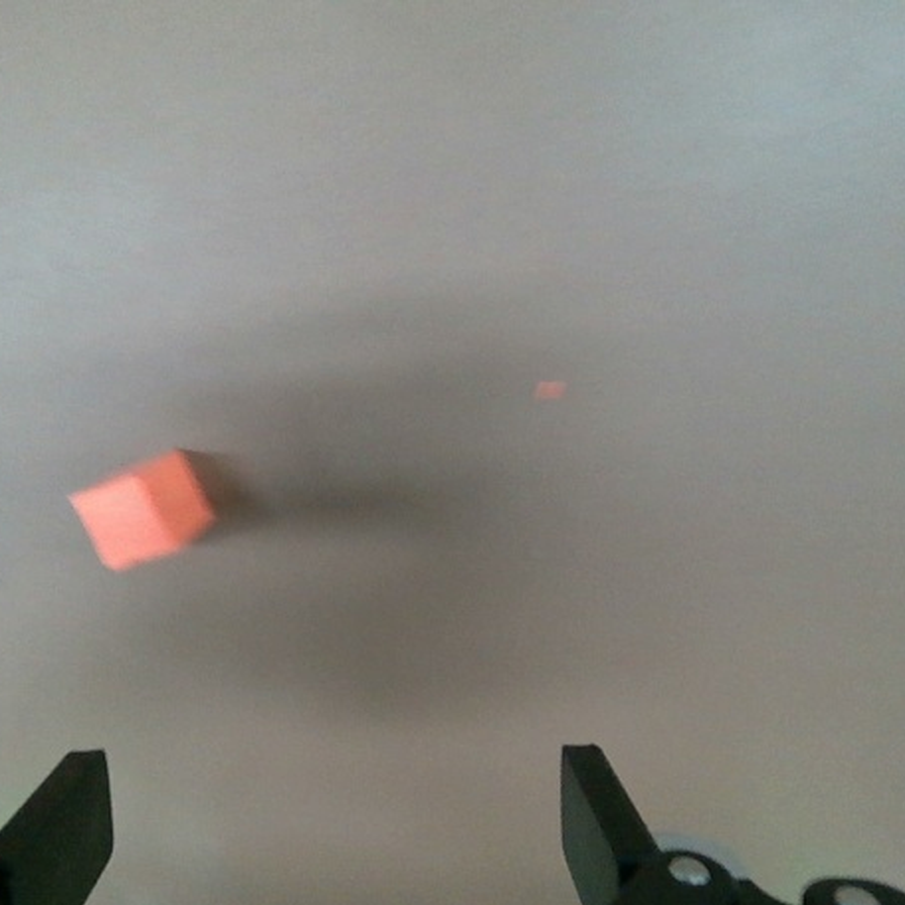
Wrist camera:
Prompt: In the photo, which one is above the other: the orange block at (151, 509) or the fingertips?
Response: the orange block at (151, 509)

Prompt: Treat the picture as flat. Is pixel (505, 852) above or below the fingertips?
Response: below

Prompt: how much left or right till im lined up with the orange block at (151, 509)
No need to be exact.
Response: left 14 cm

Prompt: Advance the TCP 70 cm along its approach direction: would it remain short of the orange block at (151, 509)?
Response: no

